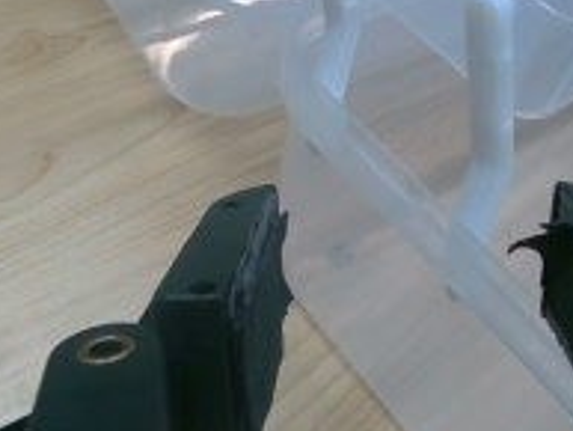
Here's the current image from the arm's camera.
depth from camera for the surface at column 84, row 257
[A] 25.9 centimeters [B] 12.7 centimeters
A
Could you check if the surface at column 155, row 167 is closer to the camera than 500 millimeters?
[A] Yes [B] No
A
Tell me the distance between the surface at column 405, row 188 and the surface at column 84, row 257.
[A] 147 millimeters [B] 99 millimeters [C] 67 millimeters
A
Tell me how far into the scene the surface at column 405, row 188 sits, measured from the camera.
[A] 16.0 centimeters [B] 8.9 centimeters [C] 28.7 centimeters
A
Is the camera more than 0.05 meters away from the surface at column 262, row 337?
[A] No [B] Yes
B
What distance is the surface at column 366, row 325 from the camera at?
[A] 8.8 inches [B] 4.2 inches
A
